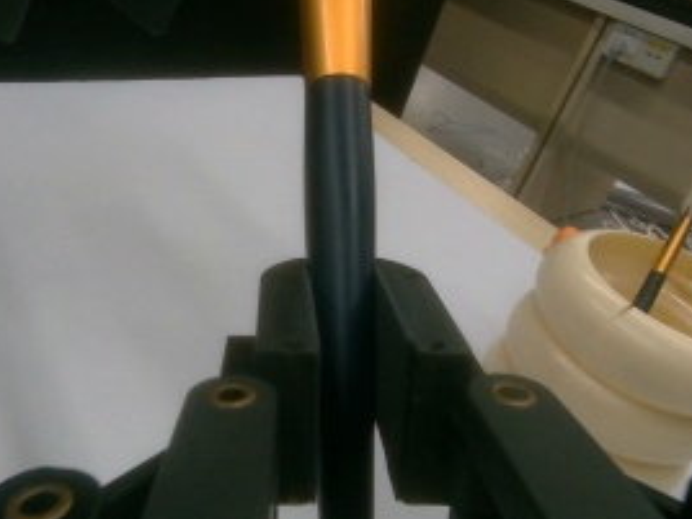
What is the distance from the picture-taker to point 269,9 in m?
1.000

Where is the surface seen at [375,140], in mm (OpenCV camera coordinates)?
(27, -116, 558)

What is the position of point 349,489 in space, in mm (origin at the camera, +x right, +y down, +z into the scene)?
(0, 38, 92)

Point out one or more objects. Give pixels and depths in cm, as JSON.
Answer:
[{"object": "brush handle", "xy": [342, 241], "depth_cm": 8.7}, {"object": "holder", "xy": [657, 347], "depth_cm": 22.1}]

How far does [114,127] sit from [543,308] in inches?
13.92

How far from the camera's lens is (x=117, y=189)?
373mm

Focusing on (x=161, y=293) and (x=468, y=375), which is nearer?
(x=468, y=375)

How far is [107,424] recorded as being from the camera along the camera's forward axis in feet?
0.762

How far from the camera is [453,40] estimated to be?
6.228 feet

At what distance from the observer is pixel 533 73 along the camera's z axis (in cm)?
170.7

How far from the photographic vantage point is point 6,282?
0.917 ft

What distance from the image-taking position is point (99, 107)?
0.461 meters

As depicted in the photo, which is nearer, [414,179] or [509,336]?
[509,336]

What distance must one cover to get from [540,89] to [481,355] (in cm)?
154.0

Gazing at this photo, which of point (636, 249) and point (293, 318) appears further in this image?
point (636, 249)

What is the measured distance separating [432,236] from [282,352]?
1.214 feet

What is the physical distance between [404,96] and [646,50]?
59.4 centimetres

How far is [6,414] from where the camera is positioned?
223 mm
